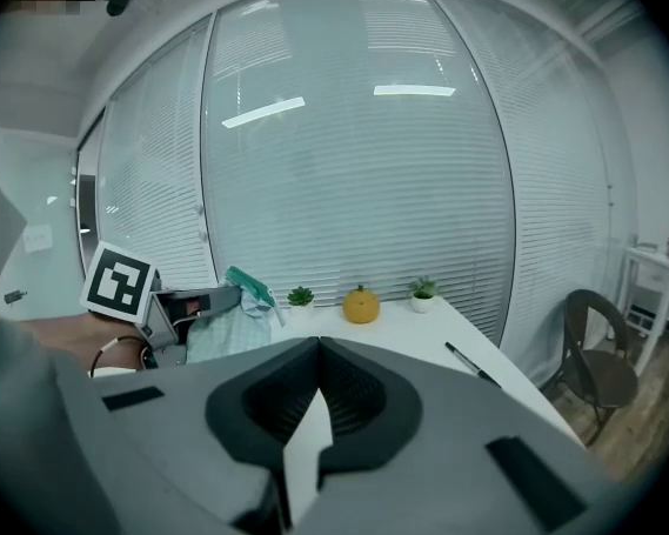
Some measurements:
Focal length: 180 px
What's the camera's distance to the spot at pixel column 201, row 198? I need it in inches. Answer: I'd say 19.7 in.
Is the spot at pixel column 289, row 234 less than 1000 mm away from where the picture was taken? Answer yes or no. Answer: Yes.
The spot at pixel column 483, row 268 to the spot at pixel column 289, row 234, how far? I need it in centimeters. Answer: Close to 66.3 cm.
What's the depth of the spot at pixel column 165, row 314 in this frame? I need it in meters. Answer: 0.131 m.
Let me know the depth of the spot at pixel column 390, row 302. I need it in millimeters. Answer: It's about 526 mm away.
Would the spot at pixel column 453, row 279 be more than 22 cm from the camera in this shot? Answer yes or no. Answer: Yes.
